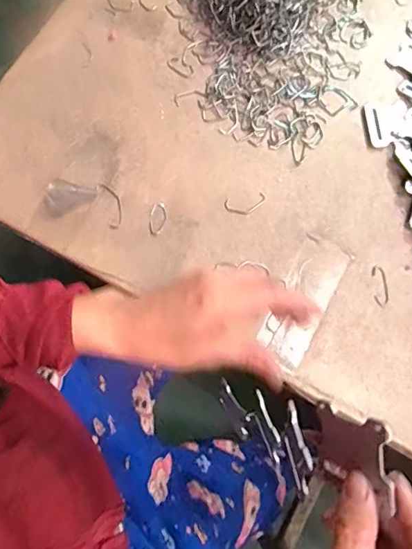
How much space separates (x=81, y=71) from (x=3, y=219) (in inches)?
7.23

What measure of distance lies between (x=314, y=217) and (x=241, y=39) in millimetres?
215

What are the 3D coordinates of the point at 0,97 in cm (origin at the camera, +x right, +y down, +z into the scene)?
(-22.6, -19.5, 47.1)

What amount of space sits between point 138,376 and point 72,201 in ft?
0.741

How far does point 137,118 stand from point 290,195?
0.183 m

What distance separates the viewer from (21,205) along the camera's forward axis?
0.457 m

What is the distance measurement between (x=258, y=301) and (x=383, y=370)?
189mm

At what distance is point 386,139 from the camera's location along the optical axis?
0.482 meters

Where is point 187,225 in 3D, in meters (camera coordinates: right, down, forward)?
(-0.020, -0.054, 0.466)

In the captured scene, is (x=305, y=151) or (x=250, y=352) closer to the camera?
(x=250, y=352)

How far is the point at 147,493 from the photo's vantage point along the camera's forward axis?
0.556 meters

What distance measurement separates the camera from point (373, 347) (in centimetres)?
46.1

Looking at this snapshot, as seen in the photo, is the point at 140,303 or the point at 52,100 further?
the point at 52,100

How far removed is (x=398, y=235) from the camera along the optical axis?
1.555 feet

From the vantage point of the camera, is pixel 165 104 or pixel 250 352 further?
pixel 165 104

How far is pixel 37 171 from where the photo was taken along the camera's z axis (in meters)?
0.466

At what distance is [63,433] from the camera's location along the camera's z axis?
16.60 inches

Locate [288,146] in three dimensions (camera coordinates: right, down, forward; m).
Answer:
(0.087, -0.139, 0.480)

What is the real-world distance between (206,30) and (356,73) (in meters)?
0.177

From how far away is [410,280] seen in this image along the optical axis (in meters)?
0.469

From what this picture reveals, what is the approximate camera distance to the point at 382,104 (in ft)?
1.601
